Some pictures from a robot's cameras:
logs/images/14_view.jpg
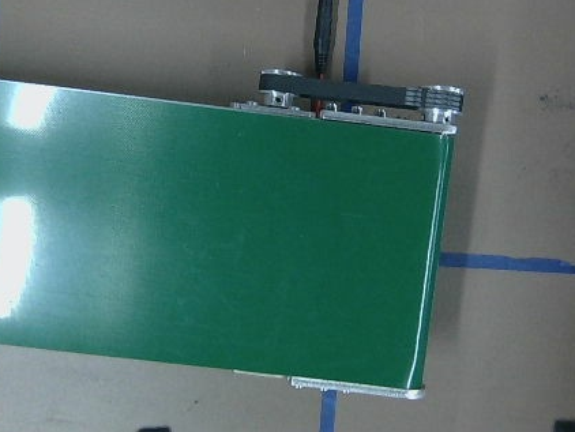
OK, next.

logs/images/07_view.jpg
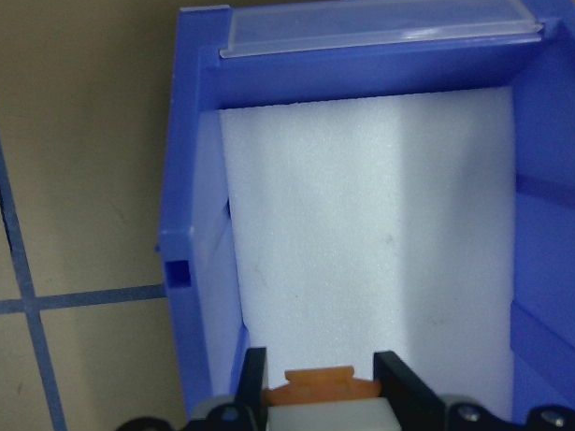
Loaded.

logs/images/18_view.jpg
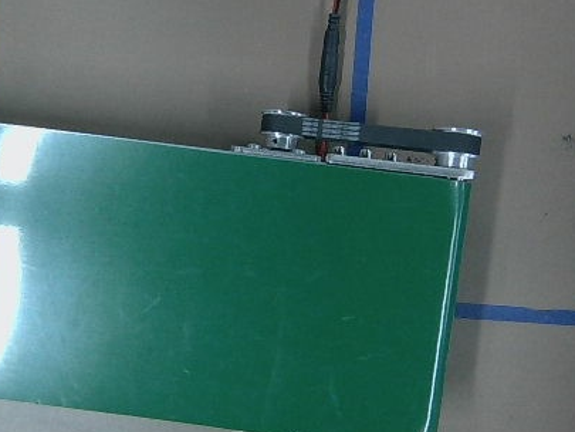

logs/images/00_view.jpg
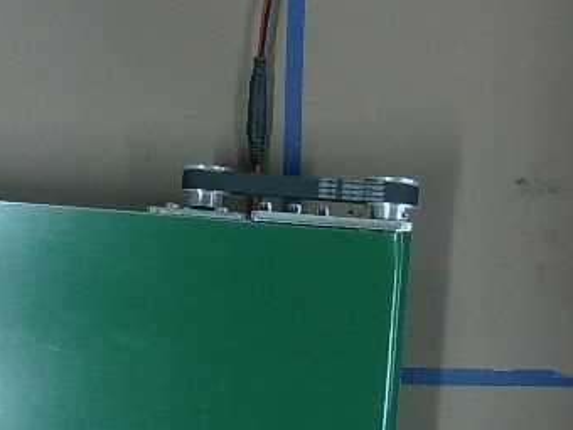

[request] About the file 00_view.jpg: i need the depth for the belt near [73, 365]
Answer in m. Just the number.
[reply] 0.382
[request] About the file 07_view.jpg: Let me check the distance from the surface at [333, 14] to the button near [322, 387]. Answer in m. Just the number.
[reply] 0.179
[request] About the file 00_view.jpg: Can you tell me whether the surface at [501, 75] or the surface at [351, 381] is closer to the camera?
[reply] surface at [351, 381]
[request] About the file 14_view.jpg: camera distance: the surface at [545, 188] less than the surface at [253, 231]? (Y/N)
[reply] N
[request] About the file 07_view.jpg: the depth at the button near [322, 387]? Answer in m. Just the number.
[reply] 0.138
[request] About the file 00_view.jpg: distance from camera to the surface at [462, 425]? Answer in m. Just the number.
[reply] 0.448
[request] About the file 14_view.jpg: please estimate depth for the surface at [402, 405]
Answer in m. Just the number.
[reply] 0.445
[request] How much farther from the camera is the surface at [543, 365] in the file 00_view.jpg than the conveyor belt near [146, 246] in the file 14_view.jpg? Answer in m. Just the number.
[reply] 0.077
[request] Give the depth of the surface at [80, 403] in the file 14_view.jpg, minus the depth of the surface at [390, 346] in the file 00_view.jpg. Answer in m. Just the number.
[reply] 0.068
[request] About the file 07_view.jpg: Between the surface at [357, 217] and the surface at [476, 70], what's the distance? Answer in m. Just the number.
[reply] 0.107
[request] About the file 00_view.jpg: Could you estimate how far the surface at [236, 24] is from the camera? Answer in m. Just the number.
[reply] 0.454
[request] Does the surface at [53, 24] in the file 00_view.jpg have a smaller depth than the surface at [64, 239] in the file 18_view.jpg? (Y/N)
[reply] N
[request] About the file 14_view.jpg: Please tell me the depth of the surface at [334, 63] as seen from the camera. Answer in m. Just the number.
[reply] 0.423
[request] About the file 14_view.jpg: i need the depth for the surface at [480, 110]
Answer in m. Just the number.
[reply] 0.425
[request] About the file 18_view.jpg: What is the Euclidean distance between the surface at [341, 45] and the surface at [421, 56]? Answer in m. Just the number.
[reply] 0.051
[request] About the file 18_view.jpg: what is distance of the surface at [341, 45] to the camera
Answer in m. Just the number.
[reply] 0.417
